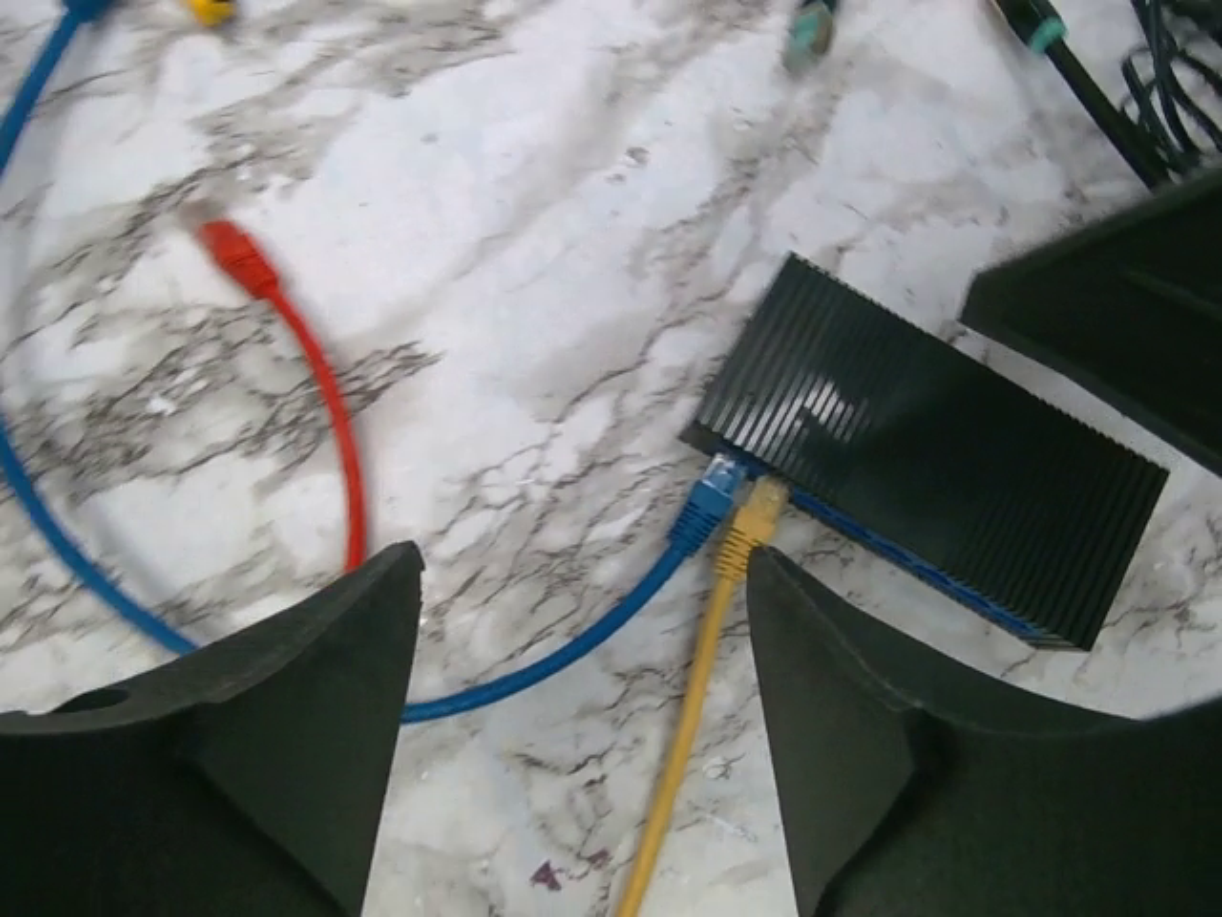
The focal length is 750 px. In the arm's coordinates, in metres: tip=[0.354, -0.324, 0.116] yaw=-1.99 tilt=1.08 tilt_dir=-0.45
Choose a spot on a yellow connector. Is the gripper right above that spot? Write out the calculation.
Yellow connector: at (753, 526)
Where the gripper would land: (575, 586)
Offset right in the picture ≈ 0.055 m
Offset up in the picture ≈ 0.018 m
Picture right, in the arm's axes = (cos(yaw), sin(yaw)) = (cos(-1.99), sin(-1.99)) = (-0.407, -0.913)
Picture up, in the arm's axes = (-sin(yaw), cos(yaw)) = (0.913, -0.407)
Move = offset right × picture right + offset up × picture up = 0.055 × (-0.407, -0.913) + 0.018 × (0.913, -0.407) = (-0.006, -0.058) m
Goal = tip + move = (0.354, -0.324) + (-0.006, -0.058) = (0.348, -0.382) m
Distance to move = √((-0.006)² + (-0.058)²) = 0.058 m
Lined up (within 0.02 m)? 0.058 ≥ 0.02, so no
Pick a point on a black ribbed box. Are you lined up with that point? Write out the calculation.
Black ribbed box: at (1007, 505)
Where the gripper would land: (575, 586)
Offset right in the picture ≈ 0.132 m
Offset up in the picture ≈ 0.024 m
Picture right, in the arm's axes = (cos(yaw), sin(yaw)) = (cos(-1.99), sin(-1.99)) = (-0.407, -0.913)
Picture up, in the arm's axes = (-sin(yaw), cos(yaw)) = (0.913, -0.407)
Move = offset right × picture right + offset up × picture up = 0.132 × (-0.407, -0.913) + 0.024 × (0.913, -0.407) = (-0.032, -0.130) m
Goal = tip + move = (0.354, -0.324) + (-0.032, -0.130) = (0.322, -0.454) m
Distance to move = √((-0.032)² + (-0.130)²) = 0.134 m
Lined up (within 0.02 m)? 0.134 ≥ 0.02, so no
